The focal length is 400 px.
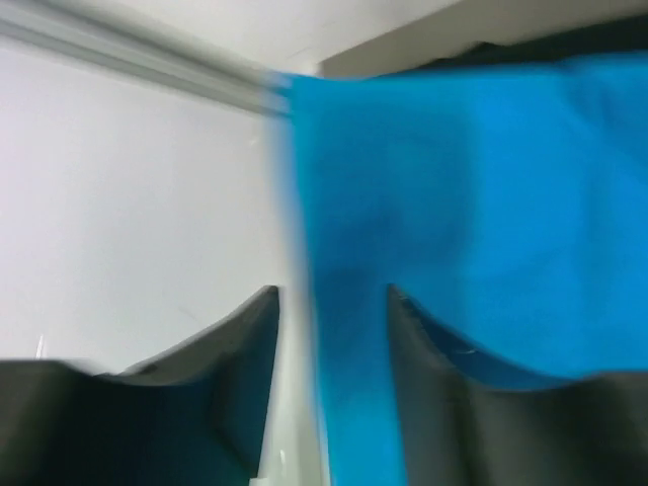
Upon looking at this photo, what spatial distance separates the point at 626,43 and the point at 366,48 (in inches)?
6.97

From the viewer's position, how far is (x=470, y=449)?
2.38 inches

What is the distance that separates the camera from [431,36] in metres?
0.270

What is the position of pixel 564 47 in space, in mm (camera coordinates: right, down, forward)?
(112, -94, 186)

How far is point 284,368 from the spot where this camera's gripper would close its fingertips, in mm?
238

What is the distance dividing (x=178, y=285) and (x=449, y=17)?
0.871ft

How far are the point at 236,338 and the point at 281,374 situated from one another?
0.948ft

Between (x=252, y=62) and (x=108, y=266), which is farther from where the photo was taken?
(x=252, y=62)

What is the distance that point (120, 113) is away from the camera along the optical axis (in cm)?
26.4

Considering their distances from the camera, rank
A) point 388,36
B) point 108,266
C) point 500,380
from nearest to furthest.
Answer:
point 500,380 < point 108,266 < point 388,36

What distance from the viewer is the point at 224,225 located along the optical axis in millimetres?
325

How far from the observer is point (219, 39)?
0.292 metres

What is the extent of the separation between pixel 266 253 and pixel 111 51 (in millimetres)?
190

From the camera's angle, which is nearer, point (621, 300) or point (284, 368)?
point (621, 300)

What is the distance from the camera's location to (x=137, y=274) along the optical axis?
267 mm

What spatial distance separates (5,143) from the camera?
21.4 cm

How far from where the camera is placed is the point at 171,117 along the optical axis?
292 millimetres

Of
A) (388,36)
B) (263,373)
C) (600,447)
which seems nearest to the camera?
(600,447)

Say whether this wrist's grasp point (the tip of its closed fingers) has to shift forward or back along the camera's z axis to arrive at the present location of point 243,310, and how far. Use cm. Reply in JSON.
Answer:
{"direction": "back", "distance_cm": 3.5}

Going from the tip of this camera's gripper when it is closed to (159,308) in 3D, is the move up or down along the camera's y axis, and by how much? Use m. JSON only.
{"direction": "down", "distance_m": 0.026}

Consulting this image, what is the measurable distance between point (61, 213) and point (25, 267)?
0.119 ft

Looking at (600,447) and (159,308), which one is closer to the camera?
(600,447)

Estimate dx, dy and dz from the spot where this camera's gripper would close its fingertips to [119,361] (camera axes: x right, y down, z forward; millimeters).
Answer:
(-137, 58, 106)

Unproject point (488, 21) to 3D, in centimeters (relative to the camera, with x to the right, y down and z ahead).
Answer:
(10.1, -14.0, 24.7)

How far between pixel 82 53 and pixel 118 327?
17.3 cm

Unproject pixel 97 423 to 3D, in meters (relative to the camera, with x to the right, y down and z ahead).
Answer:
(-0.025, 0.019, 0.042)

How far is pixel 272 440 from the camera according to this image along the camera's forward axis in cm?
35.0
